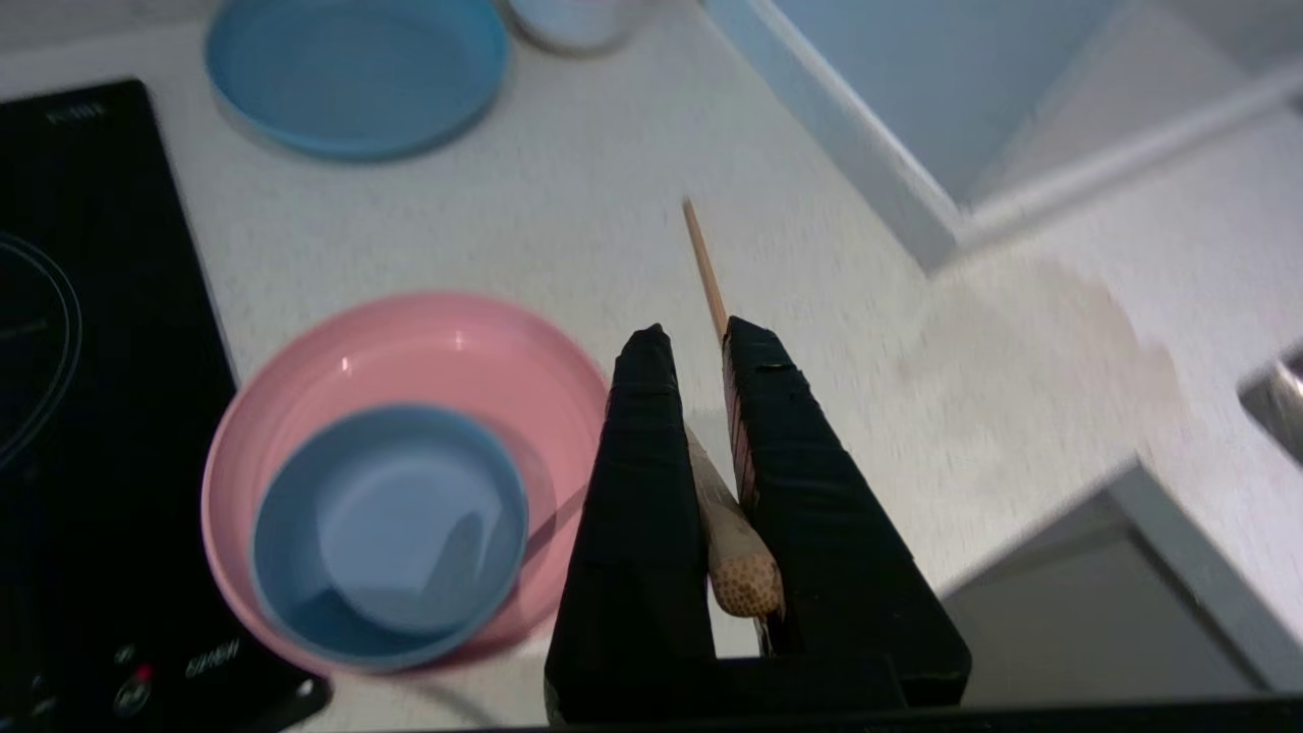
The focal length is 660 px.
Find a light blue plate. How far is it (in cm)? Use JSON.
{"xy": [356, 70], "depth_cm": 50.8}
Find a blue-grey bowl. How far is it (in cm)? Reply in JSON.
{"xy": [391, 520], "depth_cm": 32.4}
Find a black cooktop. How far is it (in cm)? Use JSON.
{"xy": [93, 406], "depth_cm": 35.3}
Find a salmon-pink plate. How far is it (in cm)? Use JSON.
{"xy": [406, 337], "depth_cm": 38.7}
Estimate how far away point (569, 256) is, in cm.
45.0
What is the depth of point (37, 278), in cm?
38.7
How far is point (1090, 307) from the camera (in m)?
0.47
